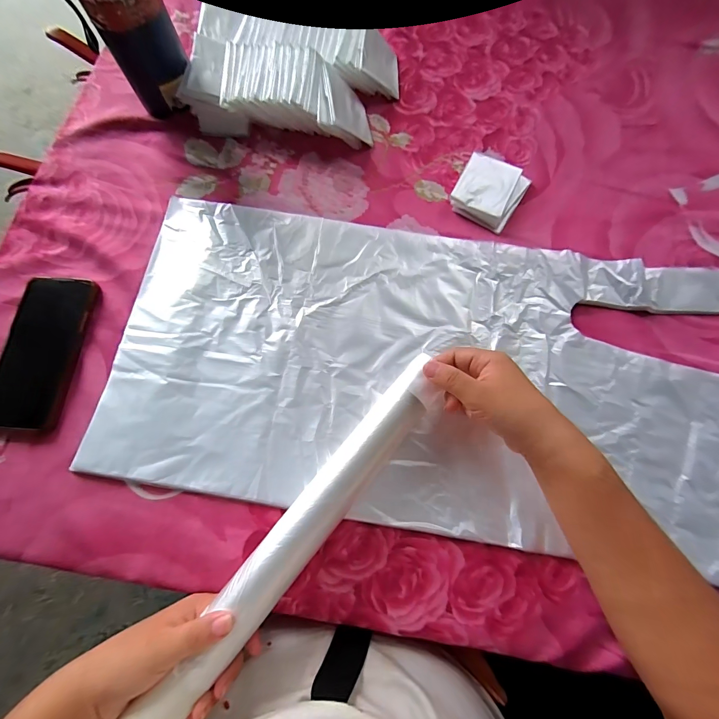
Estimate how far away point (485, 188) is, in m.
0.404
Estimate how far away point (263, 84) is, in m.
0.404
